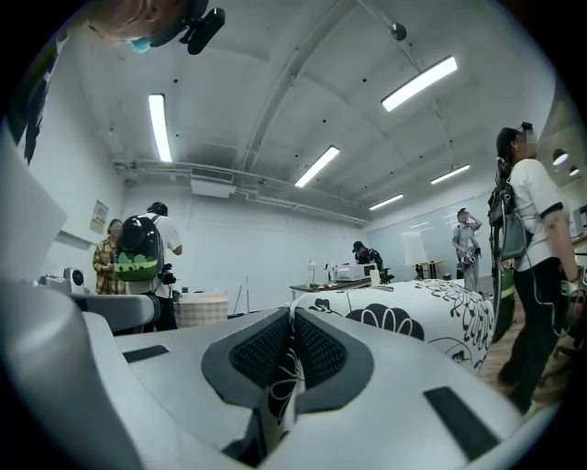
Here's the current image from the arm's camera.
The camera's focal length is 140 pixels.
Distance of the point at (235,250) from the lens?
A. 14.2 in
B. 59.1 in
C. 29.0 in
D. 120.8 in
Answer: D.
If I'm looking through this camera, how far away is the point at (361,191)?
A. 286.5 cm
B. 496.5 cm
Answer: B.
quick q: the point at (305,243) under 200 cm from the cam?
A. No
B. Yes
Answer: A.
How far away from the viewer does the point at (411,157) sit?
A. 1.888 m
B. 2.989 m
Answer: B.
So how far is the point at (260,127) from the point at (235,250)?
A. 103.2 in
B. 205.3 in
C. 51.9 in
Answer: A.
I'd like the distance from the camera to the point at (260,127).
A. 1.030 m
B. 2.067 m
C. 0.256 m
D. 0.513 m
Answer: B.
